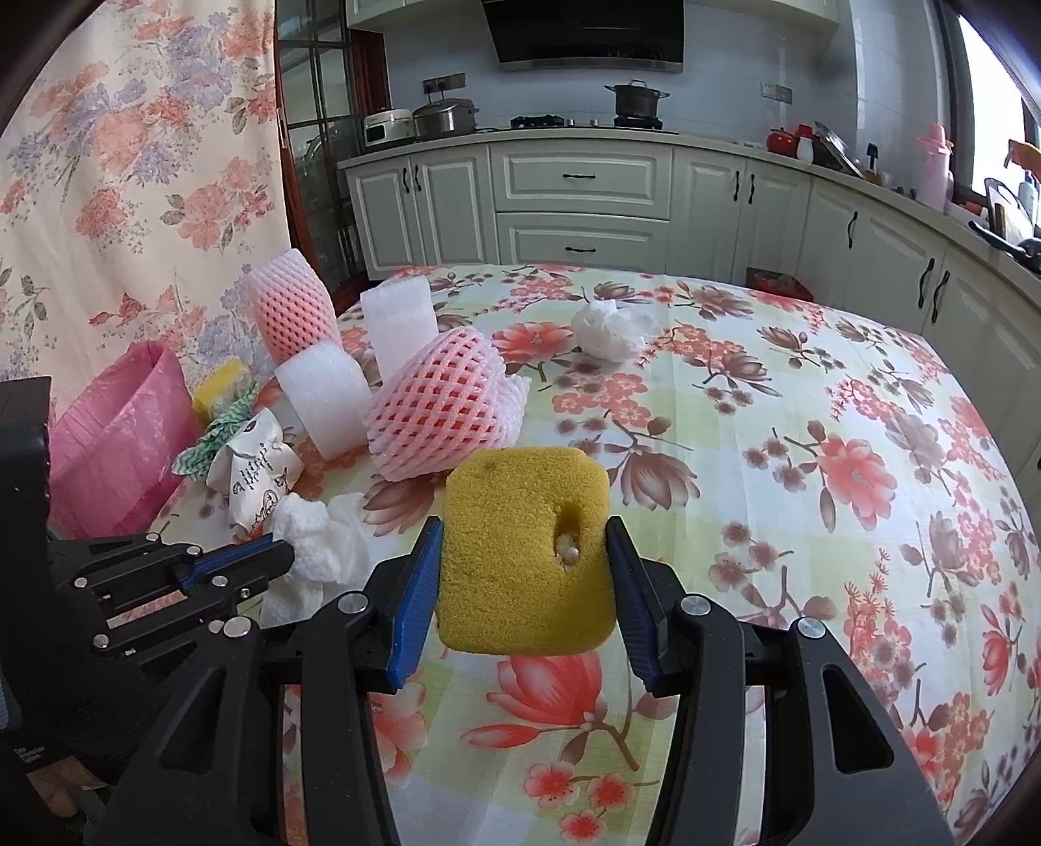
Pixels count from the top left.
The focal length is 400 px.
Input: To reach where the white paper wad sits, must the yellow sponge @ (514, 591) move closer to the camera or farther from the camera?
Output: farther
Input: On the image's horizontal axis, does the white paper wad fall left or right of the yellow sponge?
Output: left
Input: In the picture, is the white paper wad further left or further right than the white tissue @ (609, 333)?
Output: left
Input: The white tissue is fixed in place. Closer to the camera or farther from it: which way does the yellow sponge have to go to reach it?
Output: farther
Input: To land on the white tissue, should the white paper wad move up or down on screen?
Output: up
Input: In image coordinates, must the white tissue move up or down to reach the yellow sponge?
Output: down
